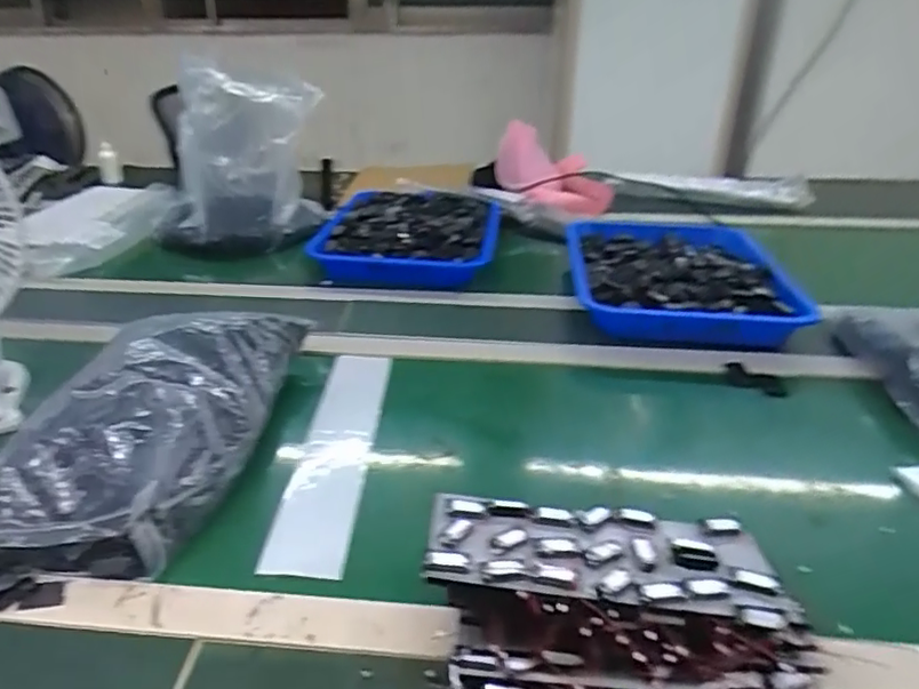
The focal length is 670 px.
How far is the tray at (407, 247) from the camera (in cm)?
104.3
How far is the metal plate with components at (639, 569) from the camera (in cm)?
40.1
